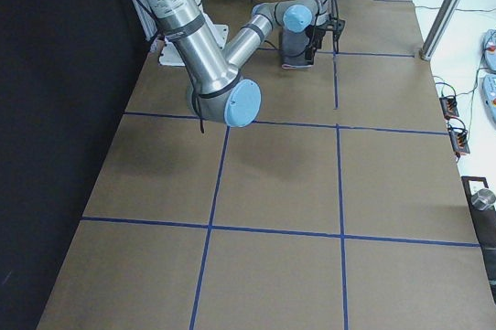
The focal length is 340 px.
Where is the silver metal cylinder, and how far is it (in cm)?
(484, 199), 109.2 cm
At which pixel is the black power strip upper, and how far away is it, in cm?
(448, 103), 138.0 cm
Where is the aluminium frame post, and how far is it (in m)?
(452, 6), 1.213 m
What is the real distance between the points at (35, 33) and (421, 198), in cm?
120.4
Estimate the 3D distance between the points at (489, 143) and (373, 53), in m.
0.58
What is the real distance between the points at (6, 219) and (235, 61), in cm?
71.5
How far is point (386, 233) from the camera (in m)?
1.01
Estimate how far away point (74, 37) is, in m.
1.05
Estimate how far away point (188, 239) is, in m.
1.00
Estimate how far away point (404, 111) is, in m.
1.28
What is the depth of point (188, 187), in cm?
109.8
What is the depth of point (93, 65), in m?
1.19
